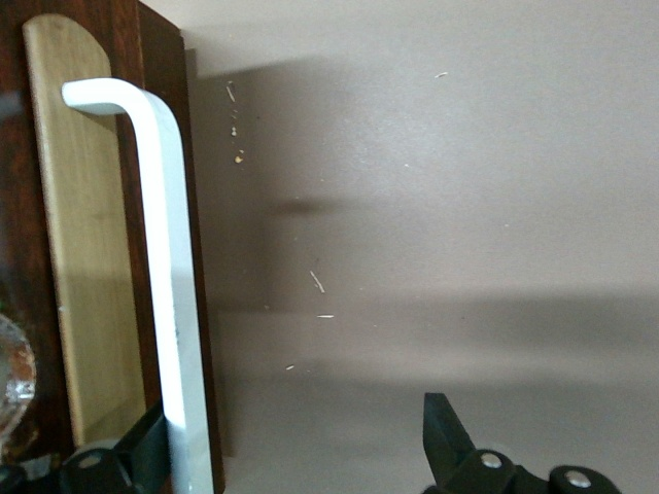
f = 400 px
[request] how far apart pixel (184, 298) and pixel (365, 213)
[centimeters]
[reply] The vector from pixel (184, 298) to pixel (365, 213) has a length of 14.6 cm.
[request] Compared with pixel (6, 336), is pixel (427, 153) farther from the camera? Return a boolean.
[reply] True
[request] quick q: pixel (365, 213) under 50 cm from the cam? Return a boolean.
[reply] True
